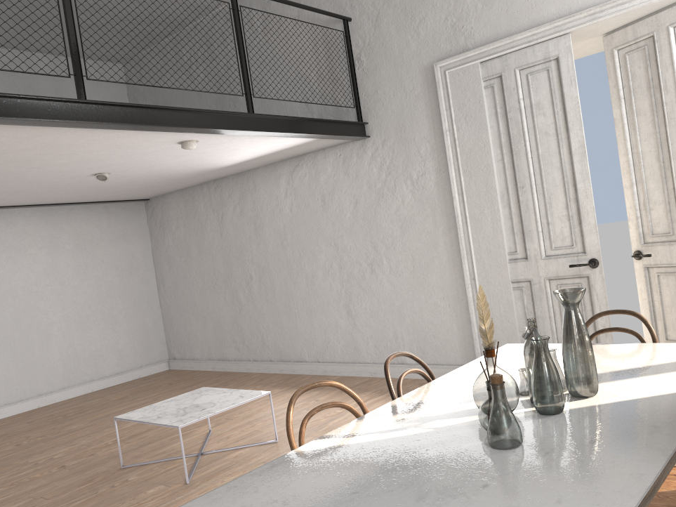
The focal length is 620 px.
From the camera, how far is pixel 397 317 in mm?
6279

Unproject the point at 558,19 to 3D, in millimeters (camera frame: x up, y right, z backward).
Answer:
(1853, 1744, -4946)

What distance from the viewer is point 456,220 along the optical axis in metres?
5.67

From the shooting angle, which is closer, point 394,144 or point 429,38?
point 429,38

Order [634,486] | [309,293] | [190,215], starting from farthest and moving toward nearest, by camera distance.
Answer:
[190,215] > [309,293] > [634,486]

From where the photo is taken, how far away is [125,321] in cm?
855

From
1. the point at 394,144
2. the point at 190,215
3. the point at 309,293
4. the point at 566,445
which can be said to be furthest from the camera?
the point at 190,215

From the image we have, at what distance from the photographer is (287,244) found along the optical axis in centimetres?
717

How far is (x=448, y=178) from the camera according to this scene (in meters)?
5.73

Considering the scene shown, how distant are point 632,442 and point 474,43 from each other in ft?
14.4

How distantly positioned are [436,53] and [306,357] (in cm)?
361

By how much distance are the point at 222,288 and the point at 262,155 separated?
2.25 metres

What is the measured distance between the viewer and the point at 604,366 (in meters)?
2.60

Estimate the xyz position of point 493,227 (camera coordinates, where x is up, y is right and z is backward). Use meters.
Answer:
(0.23, 1.37, -5.50)

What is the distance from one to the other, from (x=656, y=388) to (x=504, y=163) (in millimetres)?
3459

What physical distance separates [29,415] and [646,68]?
7.22m

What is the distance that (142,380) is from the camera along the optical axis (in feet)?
27.5

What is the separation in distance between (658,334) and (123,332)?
6543 mm

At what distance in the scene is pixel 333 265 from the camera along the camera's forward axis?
6753 mm

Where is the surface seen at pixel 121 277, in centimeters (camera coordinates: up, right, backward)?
(-33, -299, -858)

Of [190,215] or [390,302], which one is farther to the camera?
[190,215]

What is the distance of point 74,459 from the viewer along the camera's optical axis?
16.8 feet

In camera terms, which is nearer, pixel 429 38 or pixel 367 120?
pixel 429 38
